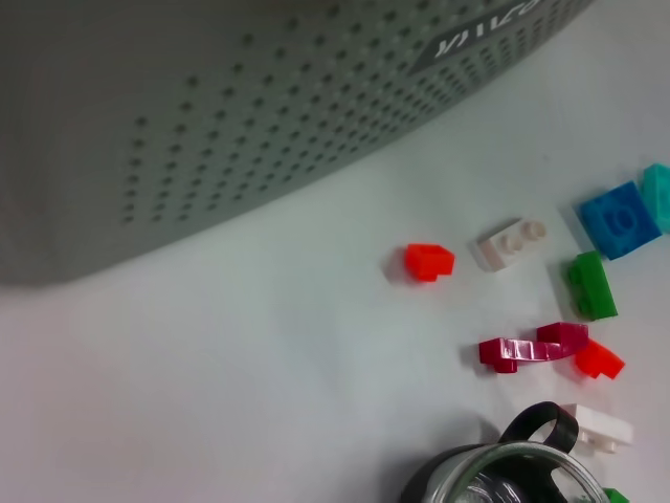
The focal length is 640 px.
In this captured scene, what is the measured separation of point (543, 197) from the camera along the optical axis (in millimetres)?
318

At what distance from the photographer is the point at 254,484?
0.763 feet

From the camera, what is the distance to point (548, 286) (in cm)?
30.3

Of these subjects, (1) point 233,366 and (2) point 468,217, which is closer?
(1) point 233,366

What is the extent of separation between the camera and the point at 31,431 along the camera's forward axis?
21.4 cm

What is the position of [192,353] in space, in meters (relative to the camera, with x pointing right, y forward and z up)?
(-0.051, 0.238, -0.036)

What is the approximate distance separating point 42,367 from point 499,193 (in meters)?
0.213

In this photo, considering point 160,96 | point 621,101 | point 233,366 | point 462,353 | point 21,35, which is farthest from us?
point 621,101

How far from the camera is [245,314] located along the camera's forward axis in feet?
0.818

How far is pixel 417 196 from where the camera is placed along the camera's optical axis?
0.293m

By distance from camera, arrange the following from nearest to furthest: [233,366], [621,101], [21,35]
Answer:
[21,35], [233,366], [621,101]

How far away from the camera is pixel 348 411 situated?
252mm

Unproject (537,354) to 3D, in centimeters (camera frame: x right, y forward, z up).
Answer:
(9.0, 27.5, -4.2)

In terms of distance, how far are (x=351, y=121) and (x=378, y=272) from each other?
87mm

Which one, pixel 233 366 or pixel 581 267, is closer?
pixel 233 366

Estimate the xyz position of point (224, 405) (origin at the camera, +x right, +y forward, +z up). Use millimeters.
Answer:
(-38, 237, -55)

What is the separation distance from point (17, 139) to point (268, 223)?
0.148 meters

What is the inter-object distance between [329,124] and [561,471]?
0.156 metres

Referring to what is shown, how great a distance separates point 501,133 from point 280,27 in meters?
0.219

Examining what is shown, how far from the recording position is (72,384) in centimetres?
22.2

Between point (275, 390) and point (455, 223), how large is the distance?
115 millimetres

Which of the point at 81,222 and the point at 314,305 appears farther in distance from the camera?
the point at 314,305

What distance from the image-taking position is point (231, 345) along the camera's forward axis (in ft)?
0.801
